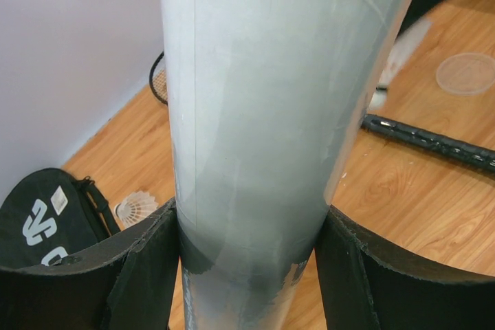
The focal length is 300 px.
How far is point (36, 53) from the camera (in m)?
0.546
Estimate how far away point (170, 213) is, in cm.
11.8
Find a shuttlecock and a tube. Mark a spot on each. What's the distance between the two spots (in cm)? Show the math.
Shuttlecock: at (138, 205), depth ~ 49.1 cm
Tube: at (273, 62), depth ~ 6.3 cm
Gap in the image plane ~ 21.1 cm
Depth gap = 49.1 - 6.3 = 42.8 cm
Total distance = sqrt(gap in the image plane**2 + depth gap**2) = sqrt(21.1**2 + 42.8**2) = 47.7 cm
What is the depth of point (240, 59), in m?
0.064
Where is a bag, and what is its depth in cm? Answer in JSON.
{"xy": [55, 220], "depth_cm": 56.9}
